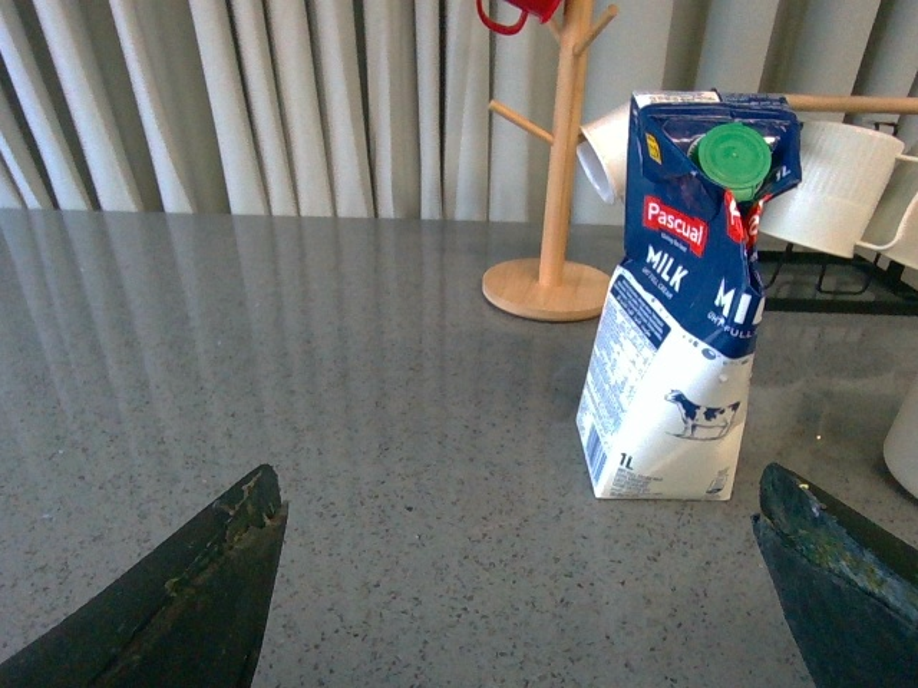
> From the camera's view, the space between the green cap at 732,154 and the wooden mug tree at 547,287 lies on which side of the green cap at 732,154, left or right?
Left
> After the wrist spins the camera 180 degrees about its viewing axis, where does the carton at 661,414 appear, right or left?
Left
> Measuring in pixels up from the bottom edge of the photo, is the wooden mug tree at a greater height than the green cap at 732,154?
No
> With y measured upward from the image's bottom edge, which of the wooden mug tree or the green cap at 732,154 comes first when sorting by y descending?
The green cap
> If the aim is to nudge the wooden mug tree so it ends up nearer the green cap at 732,154, should the gripper contact the wooden mug tree on its right or left side from the camera's perspective?
Left
> In photo terms, if a rope tied to the carton at 661,414 is pulled rightwards, does the carton at 661,414 move away from the centre or toward the centre?
Away from the centre
